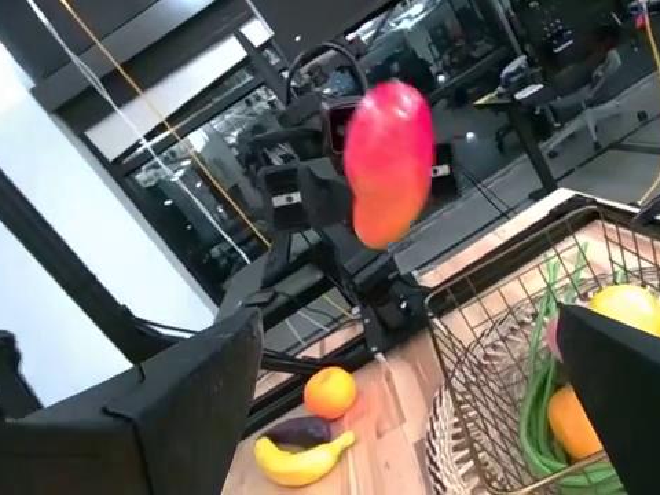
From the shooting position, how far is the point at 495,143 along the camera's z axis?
11.929ft

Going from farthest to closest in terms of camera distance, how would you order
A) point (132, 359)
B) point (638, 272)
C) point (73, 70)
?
point (73, 70), point (132, 359), point (638, 272)

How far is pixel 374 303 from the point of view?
0.731m

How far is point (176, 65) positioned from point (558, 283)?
11.498 feet

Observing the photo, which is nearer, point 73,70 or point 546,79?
point 546,79

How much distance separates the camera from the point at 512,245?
73.5 cm

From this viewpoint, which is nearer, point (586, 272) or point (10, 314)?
point (586, 272)

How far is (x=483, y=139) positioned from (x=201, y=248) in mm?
2573

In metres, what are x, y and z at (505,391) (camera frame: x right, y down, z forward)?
(0.198, 0.163, 0.484)

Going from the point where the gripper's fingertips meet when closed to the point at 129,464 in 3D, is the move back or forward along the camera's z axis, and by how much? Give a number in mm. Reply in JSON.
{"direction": "back", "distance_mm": 47}

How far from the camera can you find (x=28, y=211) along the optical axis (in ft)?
2.181

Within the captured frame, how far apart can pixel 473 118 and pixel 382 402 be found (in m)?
3.414

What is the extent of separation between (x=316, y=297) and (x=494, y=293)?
1.717 ft

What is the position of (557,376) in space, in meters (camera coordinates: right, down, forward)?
(0.229, 0.129, 0.425)

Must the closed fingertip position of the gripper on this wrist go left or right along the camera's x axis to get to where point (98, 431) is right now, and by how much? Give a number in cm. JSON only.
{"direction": "left", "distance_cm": 4.9}

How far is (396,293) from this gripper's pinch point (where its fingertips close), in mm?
633

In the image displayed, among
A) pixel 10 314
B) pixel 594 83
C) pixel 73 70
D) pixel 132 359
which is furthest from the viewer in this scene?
pixel 73 70

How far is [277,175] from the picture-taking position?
411 millimetres

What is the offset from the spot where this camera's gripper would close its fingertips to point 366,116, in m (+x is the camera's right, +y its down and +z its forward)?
(0.004, -0.107, 0.192)

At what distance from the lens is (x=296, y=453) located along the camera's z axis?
2.051ft

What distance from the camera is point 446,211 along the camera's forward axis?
142.17 inches

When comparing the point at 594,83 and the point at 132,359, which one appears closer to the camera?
the point at 132,359

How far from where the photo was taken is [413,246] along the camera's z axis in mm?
3400

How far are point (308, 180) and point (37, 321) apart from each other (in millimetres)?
2913

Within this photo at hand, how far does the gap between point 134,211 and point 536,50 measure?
10.420 ft

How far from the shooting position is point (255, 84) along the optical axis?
3.557m

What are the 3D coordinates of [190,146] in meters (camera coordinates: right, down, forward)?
(-1.106, -0.811, 3.688)
